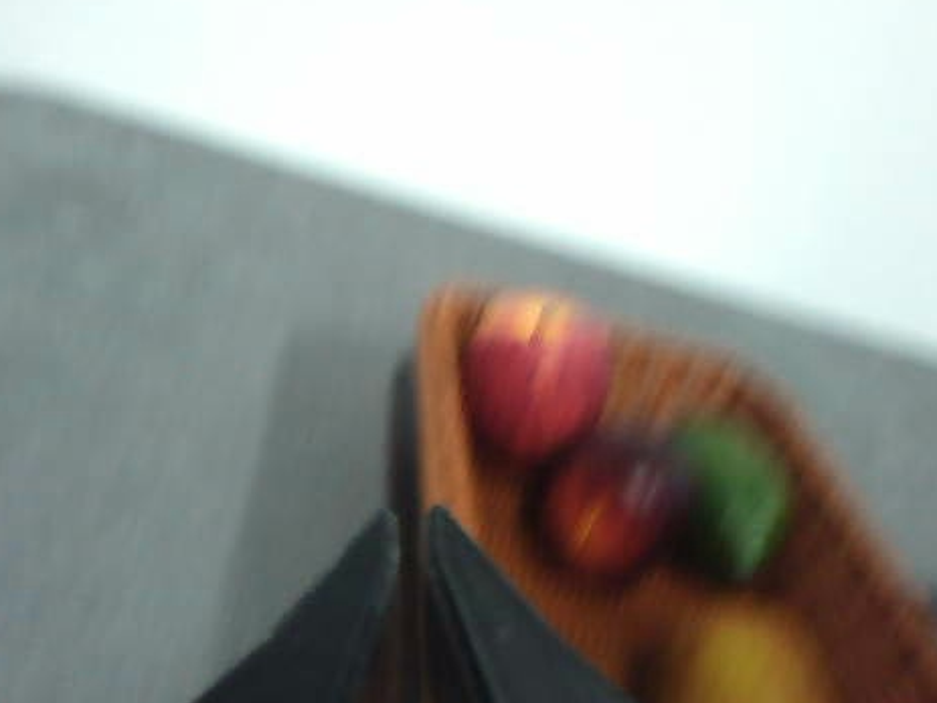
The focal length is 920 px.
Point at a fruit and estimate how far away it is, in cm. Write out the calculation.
Position in the image: (741, 477)
Edge pixels: (724, 420), (748, 578)
Span in pixels = √((748 − 724)² + (578 − 420)²) = 160 px
Actual span ≈ 7.3 cm
Depth = focal length × actual span / span in pixels = 920 × 7.3 / 160 = 42.0 cm
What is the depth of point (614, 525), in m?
0.353
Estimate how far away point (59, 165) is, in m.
0.612
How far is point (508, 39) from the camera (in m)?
0.694
